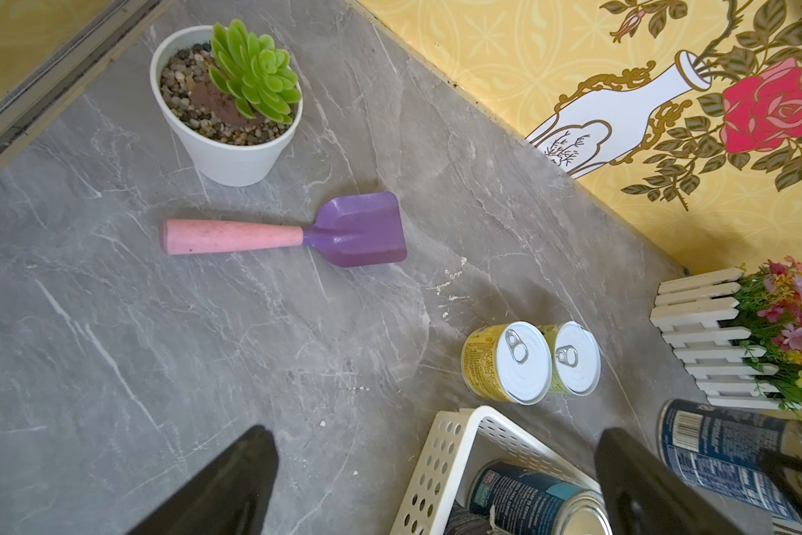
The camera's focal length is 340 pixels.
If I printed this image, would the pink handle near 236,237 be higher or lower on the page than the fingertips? higher
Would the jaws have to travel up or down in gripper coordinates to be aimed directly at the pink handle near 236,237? down
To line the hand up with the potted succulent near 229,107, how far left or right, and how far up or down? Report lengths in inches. left by 5.6 inches, then up by 2.6 inches
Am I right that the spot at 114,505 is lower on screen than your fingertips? yes
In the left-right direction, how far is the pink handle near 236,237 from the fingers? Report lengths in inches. left by 6.2 inches
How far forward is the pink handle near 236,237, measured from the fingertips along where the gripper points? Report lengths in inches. 7.4 inches
